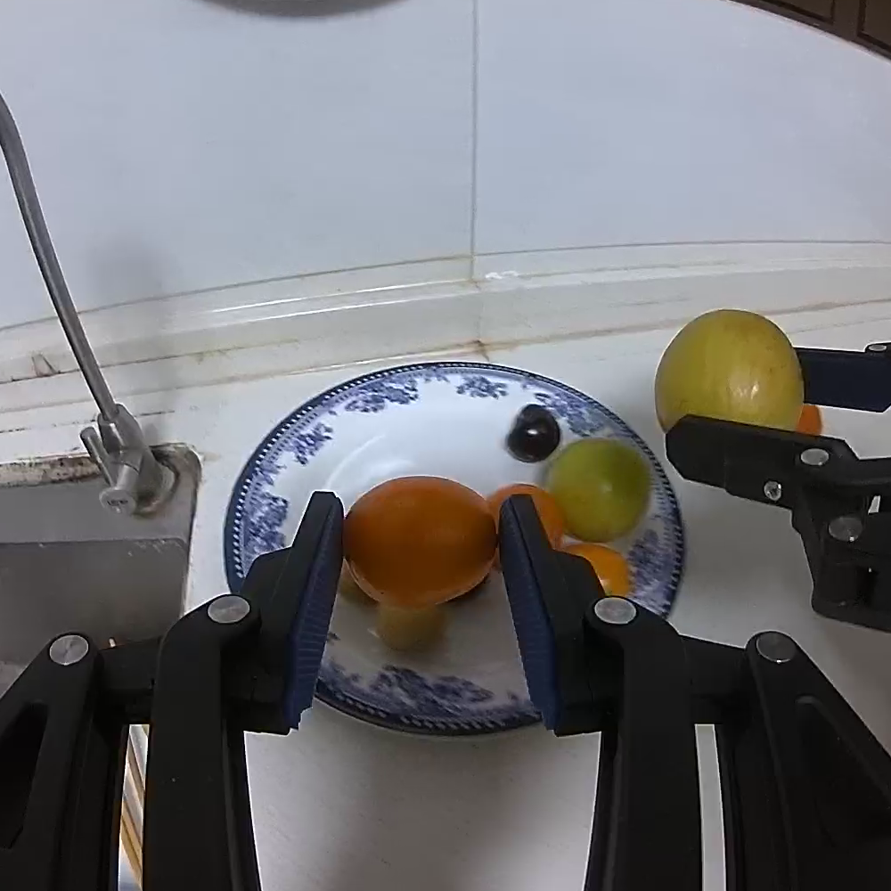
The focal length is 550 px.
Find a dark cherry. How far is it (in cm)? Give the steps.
Location: (535, 433)
Edges: (522, 461), (548, 409)
Span in pixels = √((548 - 522)² + (461 - 409)²) = 58 px
True span ≈ 3.1 cm
Depth = focal length · true span / span in pixels = 550 · 3.1 / 58 = 29.4 cm
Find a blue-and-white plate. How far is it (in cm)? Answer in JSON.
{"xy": [298, 467], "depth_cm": 27.8}
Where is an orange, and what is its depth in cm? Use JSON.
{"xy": [421, 539], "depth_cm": 11.1}
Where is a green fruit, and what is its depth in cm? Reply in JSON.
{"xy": [598, 488], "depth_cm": 22.2}
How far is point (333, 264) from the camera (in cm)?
33.3
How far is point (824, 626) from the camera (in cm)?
18.9
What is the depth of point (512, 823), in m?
0.14
